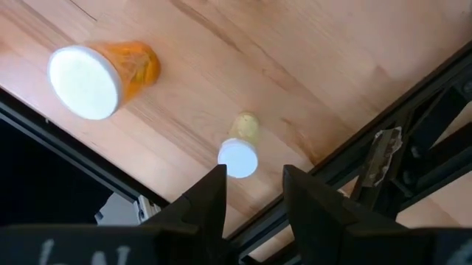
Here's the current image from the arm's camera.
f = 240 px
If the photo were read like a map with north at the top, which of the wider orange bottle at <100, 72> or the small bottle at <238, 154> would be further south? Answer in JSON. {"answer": "the small bottle"}
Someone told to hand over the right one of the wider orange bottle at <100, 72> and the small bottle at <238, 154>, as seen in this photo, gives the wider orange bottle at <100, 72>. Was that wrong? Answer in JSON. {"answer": "yes"}
